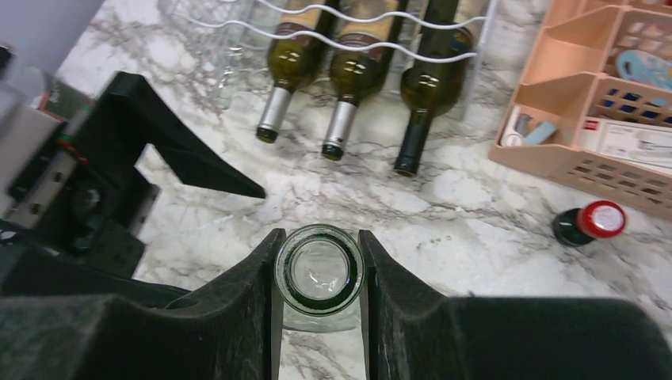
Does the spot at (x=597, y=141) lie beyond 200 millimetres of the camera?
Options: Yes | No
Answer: Yes
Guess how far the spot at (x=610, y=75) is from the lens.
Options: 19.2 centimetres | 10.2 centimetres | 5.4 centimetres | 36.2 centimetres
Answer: 36.2 centimetres
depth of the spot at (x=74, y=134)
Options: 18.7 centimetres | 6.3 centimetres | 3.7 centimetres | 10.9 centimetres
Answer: 18.7 centimetres
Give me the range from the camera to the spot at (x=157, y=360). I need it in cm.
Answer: 3.0 centimetres
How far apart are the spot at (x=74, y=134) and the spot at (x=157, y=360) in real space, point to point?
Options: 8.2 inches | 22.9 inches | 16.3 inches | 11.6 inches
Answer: 8.2 inches
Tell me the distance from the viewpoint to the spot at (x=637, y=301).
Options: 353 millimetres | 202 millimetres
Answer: 353 millimetres
